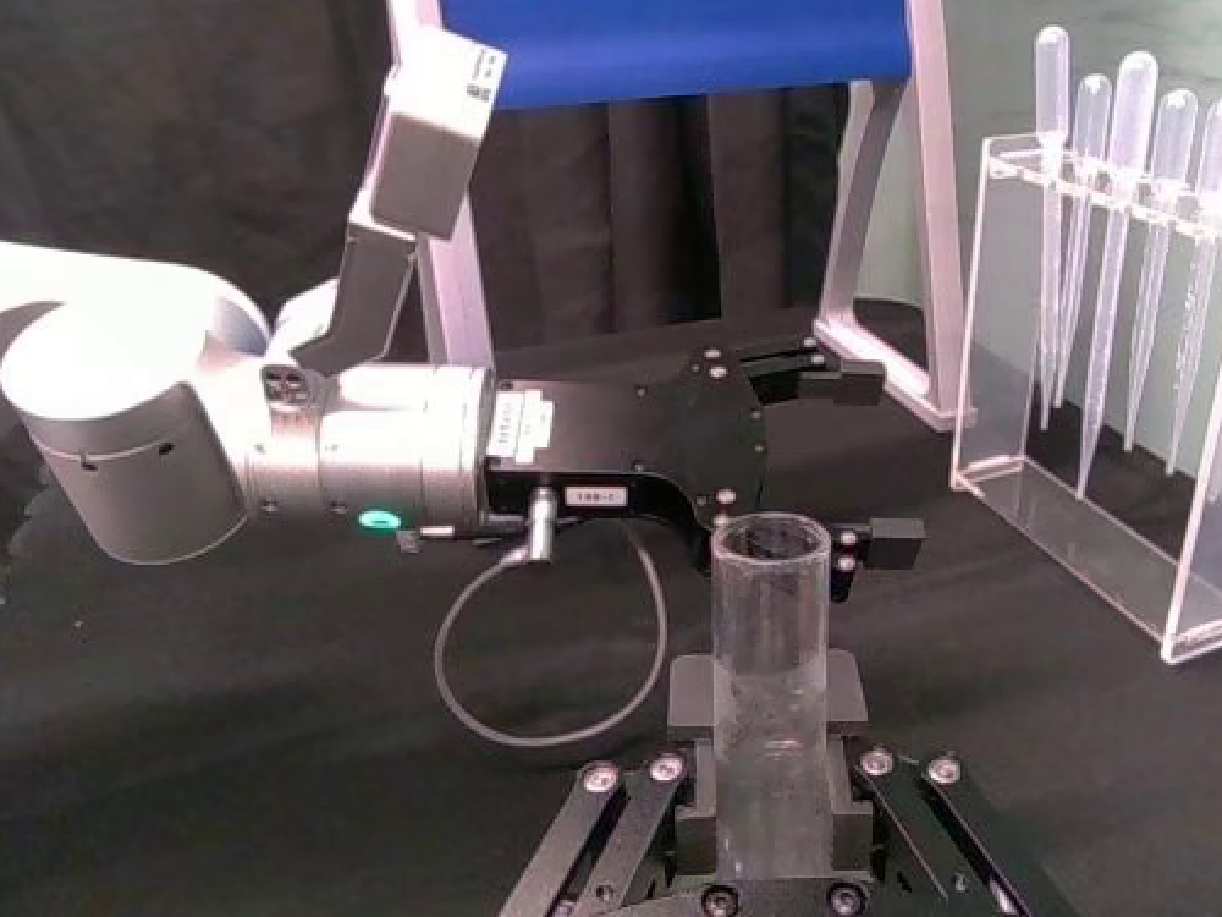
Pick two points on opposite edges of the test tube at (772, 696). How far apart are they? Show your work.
Actual size ≈ 1.7 cm
Endpoints: (714, 696), (824, 696)
Size in the image = 824 - 714 = 110 px
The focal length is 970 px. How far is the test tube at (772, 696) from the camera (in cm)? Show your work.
Depth = focal length × actual size / size in the image = 970 × 1.7 / 110 = 15.0 cm
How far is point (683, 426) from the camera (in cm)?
34.6
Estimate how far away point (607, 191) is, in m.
1.10
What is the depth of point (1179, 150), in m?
0.38
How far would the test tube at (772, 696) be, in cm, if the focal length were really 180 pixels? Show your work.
Depth = focal length × actual size / size in the image = 180 × 1.7 / 110 = 2.8 cm
